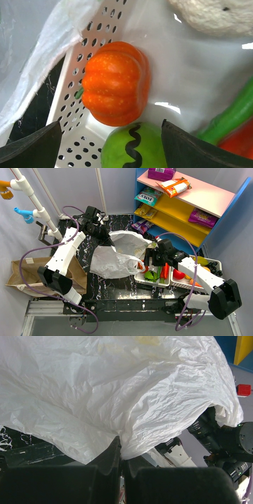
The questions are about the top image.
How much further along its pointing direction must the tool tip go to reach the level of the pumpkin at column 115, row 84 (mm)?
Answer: 31 millimetres
